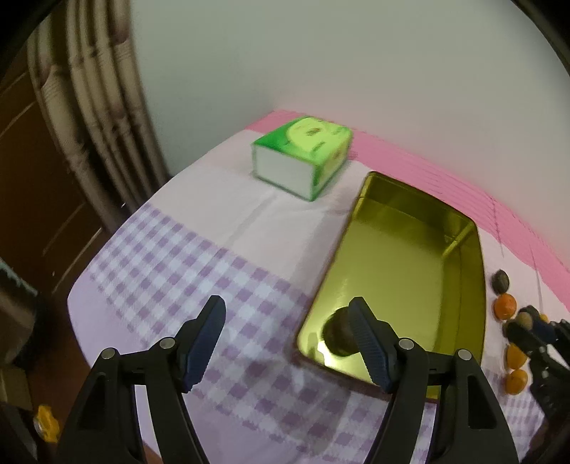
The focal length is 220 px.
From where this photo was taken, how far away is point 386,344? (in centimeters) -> 7.2 centimeters
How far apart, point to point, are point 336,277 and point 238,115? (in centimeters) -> 55.5 centimeters
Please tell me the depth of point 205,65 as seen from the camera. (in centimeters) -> 45.0 centimeters
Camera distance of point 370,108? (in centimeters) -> 37.6 centimeters
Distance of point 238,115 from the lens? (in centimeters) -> 55.1 centimeters
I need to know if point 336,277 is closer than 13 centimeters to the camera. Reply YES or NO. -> NO
